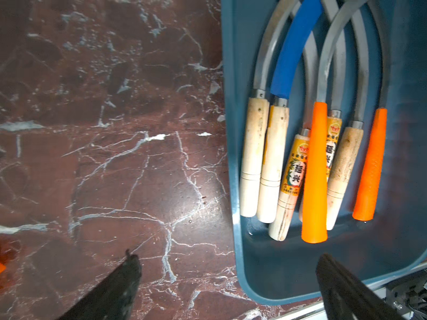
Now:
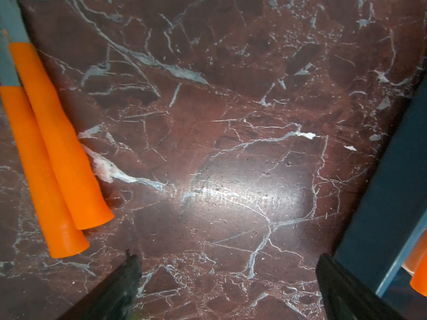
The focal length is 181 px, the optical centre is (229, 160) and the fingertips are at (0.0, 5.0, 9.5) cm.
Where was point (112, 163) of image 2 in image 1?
out of view
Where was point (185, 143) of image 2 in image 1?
[48, 182]
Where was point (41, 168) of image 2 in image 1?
out of view
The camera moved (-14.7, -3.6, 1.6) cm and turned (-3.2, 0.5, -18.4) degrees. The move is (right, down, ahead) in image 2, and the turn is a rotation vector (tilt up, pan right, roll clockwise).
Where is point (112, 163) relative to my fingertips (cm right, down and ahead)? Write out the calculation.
In image 1: out of view, so can't triangulate
Depth by eye ~ 17.1 cm
Right of the camera = (x - centre x) * depth / focal length = (112 - 229) * 17.1 / 181 = -11.1 cm
Down from the camera = (y - centre y) * depth / focal length = (163 - 160) * 17.1 / 181 = 0.3 cm
From the fingertips = (right, down, depth) - fingertips = (-11.1, 0.3, 17.1) - (0.0, 5.0, 9.5) = (-11.1, -4.7, 7.6) cm
Would the fingertips close on that exact spot? no
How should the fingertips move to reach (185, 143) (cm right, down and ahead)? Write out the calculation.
In image 1: (48, 182)
Lens distortion: small
With the camera's turn undone = (48, 182) rotated by (3.2, -0.5, 18.4) degrees = (48, 113)
Shift in x = 48 - 185 = -137 px
Pixels from centre = 48 - 229 = -181 px
Depth = (focal length * move right - pixels from centre * move ahead) / shift = (181 * (-14.7) - (-181) * 1.6) / (-137) = (-2660.7 - (-289.6)) / (-137) = -2371.1 / (-137) = 17.3 cm
Right of the camera = (x - centre x) * depth / focal length = (185 - 229) * 17.3 / 181 = -4.2 cm
Down from the camera = (y - centre y) * depth / focal length = (143 - 160) * 17.3 / 181 = -1.6 cm
From the fingertips = (right, down, depth) - fingertips = (-4.2, -1.6, 17.3) - (0.0, 5.0, 9.5) = (-4.2, -6.6, 7.8) cm
Would the fingertips close on that exact spot? no
